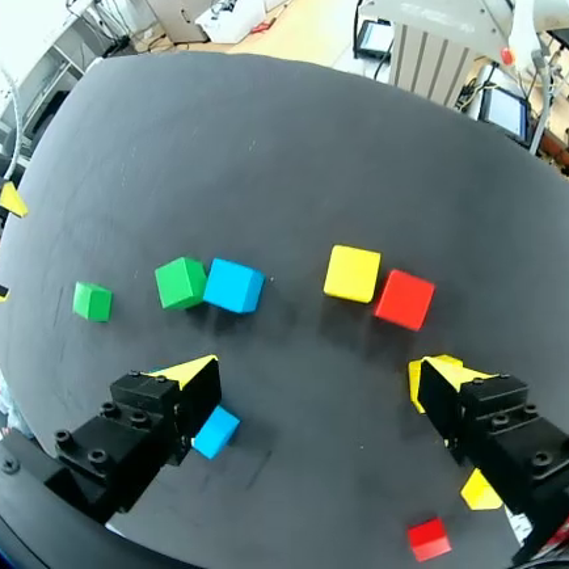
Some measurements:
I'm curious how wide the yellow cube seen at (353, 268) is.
3.0 cm.

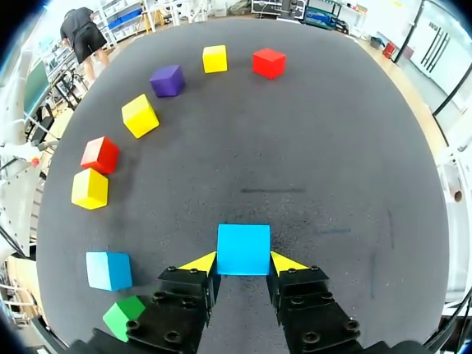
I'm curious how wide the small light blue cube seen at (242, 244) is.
2.9 cm.

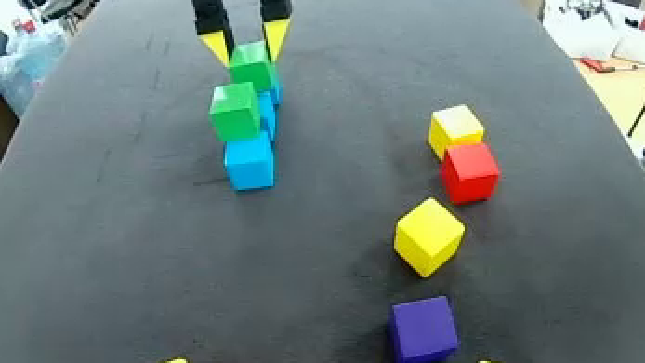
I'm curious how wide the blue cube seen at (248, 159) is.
3.4 cm.

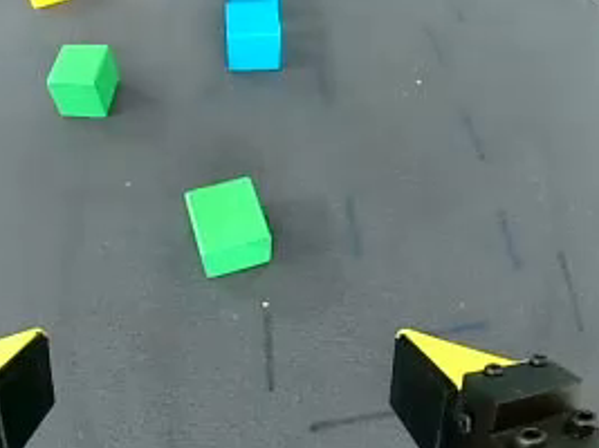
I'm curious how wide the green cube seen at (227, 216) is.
2.9 cm.

